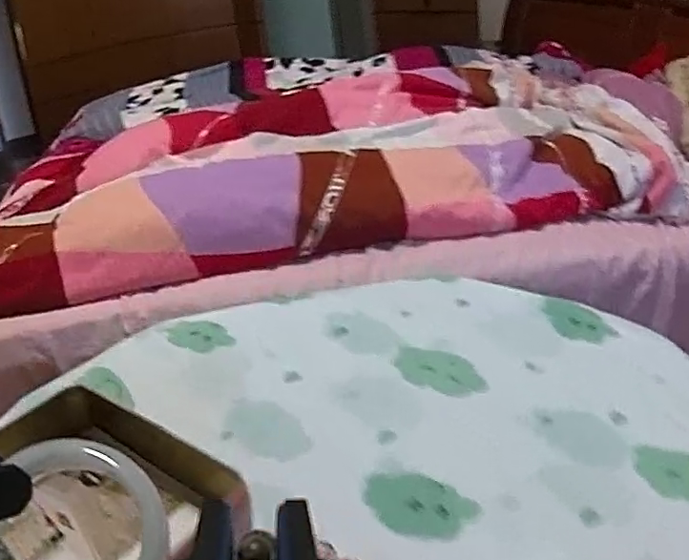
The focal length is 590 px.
more remote of the spot at column 94, row 255 and the spot at column 49, row 68 - the spot at column 49, row 68
the spot at column 373, row 34 distance from the spot at column 49, row 68 - 182 cm
depth of the spot at column 245, row 326 - 47 cm
the spot at column 22, row 455 or the spot at column 373, row 34 nearer camera - the spot at column 22, row 455
farther from viewpoint the spot at column 219, row 49 vs the spot at column 644, row 109 - the spot at column 219, row 49
